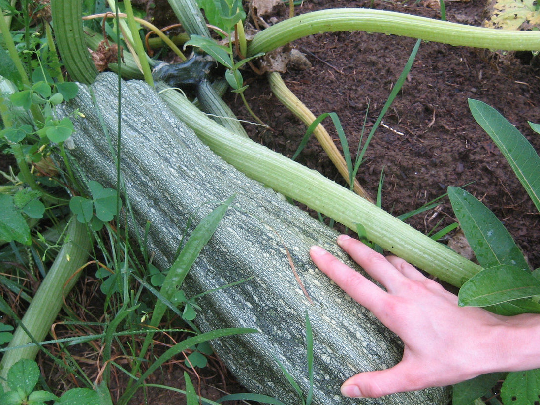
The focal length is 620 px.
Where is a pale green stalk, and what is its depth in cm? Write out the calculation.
Pixel: (322, 195)
Opposite edges: (161, 93), (468, 277)
Size in the image = sqrt((468 - 161)**2 + (277 - 93)**2) = 358 px
True size ~ 31.5 cm
Depth = focal length * true size / size in the image = 620 * 31.5 / 358 = 54.6 cm
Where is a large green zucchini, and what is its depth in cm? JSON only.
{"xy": [253, 259], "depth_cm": 49.2}
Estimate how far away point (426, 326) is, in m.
0.43
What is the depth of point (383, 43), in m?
0.70
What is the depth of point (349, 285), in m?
0.47
